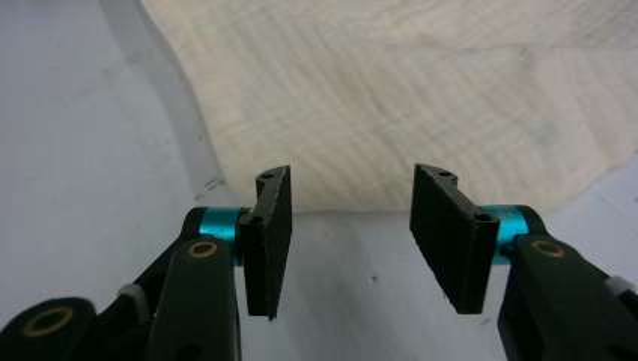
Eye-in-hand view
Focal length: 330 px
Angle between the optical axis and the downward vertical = 23 degrees
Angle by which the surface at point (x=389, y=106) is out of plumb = 89 degrees
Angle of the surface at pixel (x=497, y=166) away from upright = 90 degrees
